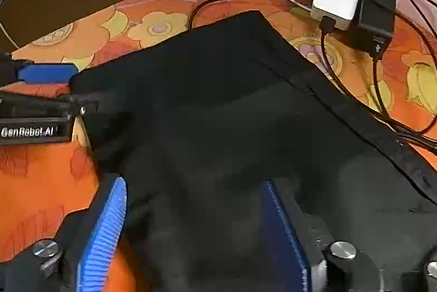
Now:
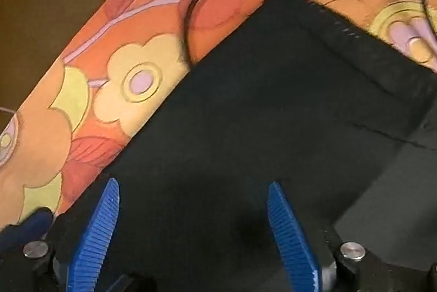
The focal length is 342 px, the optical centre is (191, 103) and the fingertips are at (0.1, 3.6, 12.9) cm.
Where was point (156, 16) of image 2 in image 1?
[179, 4]
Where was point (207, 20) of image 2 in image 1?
[207, 14]
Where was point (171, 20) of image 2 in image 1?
[187, 8]
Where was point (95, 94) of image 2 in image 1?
[130, 27]
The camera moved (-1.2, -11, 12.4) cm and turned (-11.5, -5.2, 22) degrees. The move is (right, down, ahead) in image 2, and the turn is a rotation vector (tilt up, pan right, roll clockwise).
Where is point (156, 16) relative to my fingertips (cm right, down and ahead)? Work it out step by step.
Same point in image 1: (179, 4)
Lens distortion: small
Corrected for the turn = (179, 4) rotated by (11.5, 5.2, -22) degrees = (157, -67)
Parallax in y = -67 − 16 = -83 px
Pixels from centre = -67 − 103 = -170 px
Depth = (focal length × move down − pixels from centre × move ahead) ÷ parallax = (342 × (-11) − (-170) × 12.4) ÷ (-83) = (-3762 − (-2108)) ÷ (-83) = -1654 ÷ (-83) = 19.9 cm
Right of the camera ≈ -2.1 cm
Down from the camera ≈ -5.2 cm
Offset = (right, down, depth) − fingertips = (-2.1, -5.2, 19.9) − (0.1, 3.6, 12.9) = (-2.2, -8.8, 7.0) cm
Between the fingers? no
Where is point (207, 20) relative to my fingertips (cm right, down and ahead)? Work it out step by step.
Same point in image 1: (207, 14)
Lens distortion: small
Corrected for the turn = (207, 14) rotated by (11.5, 5.2, -22) degrees = (189, -69)
Parallax in y = -69 − 20 = -89 px
Pixels from centre = -69 − 103 = -172 px
Depth = (focal length × move down − pixels from centre × move ahead) ÷ parallax = (342 × (-11) − (-172) × 12.4) ÷ (-89) = (-3762 − (-2132.8)) ÷ (-89) = -1629.2 ÷ (-89) = 18.3 cm
Right of the camera = (x − centre x) × depth ÷ focal length = (207 − 191) × 18.3 ÷ 342 = 0.9 cm
Down from the camera = (y − centre y) × depth ÷ focal length = (20 − 103) × 18.3 ÷ 342 = -4.4 cm
Offset = (right, down, depth) − fingertips = (0.9, -4.4, 18.3) − (0.1, 3.6, 12.9) = (0.8, -8.0, 5.4) cm
Between the fingers? no
